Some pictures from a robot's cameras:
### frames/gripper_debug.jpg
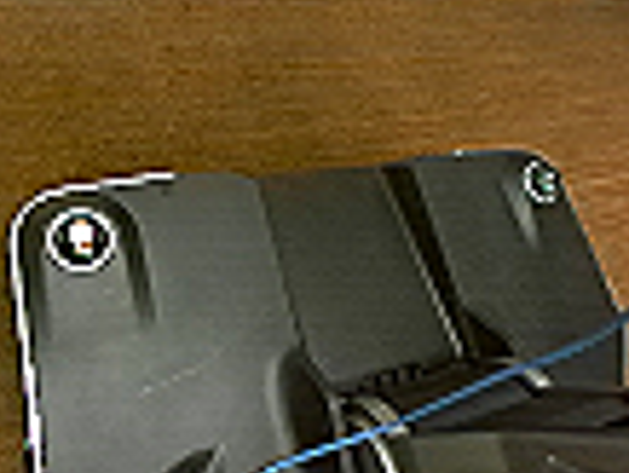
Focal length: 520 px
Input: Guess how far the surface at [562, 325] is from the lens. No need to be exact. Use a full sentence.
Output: The distance between the lens and the surface at [562, 325] is 607 mm.
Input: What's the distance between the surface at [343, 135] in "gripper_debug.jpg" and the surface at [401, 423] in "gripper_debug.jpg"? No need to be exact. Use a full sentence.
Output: The 3D distance between the surface at [343, 135] in "gripper_debug.jpg" and the surface at [401, 423] in "gripper_debug.jpg" comes to 426 mm.
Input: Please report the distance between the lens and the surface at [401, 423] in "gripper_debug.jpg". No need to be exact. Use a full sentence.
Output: The distance from the camera to the surface at [401, 423] in "gripper_debug.jpg" comes out to 373 mm.
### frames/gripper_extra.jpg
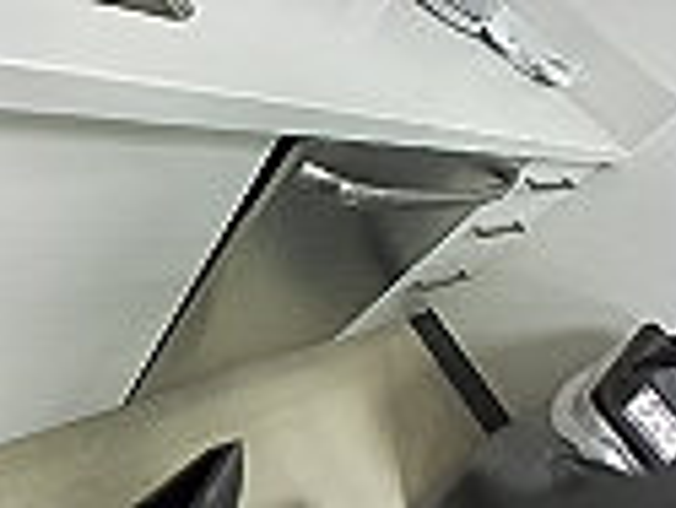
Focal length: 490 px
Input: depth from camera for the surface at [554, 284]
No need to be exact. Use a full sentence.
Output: The surface at [554, 284] sits 1486 mm from the camera.
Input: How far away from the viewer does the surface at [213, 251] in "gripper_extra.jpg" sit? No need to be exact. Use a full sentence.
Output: The range from the camera to the surface at [213, 251] in "gripper_extra.jpg" is 705 mm.
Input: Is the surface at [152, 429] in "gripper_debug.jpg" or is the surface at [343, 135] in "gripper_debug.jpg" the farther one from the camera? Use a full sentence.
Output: For the surface at [152, 429] in "gripper_debug.jpg" versus the surface at [343, 135] in "gripper_debug.jpg", the deeper object is the surface at [343, 135] in "gripper_debug.jpg".
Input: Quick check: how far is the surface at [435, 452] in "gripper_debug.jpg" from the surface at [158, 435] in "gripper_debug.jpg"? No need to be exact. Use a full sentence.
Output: The segment joining the surface at [435, 452] in "gripper_debug.jpg" and the surface at [158, 435] in "gripper_debug.jpg" has a length of 217 mm.
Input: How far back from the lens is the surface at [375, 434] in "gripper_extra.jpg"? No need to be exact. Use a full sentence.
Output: The range from the camera to the surface at [375, 434] in "gripper_extra.jpg" is 1444 mm.
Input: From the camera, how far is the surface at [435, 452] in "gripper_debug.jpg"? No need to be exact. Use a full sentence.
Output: The surface at [435, 452] in "gripper_debug.jpg" lies at roughly 353 mm from the camera.
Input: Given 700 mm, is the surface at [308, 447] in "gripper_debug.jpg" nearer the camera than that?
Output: Yep
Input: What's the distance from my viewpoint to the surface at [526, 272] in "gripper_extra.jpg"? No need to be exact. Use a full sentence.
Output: The surface at [526, 272] in "gripper_extra.jpg" is at a depth of 1528 mm.
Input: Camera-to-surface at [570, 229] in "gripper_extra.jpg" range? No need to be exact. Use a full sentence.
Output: The surface at [570, 229] in "gripper_extra.jpg" is at a depth of 1434 mm.
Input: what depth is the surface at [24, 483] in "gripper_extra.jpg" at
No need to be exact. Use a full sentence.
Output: The surface at [24, 483] in "gripper_extra.jpg" has a depth from the camera of 892 mm.
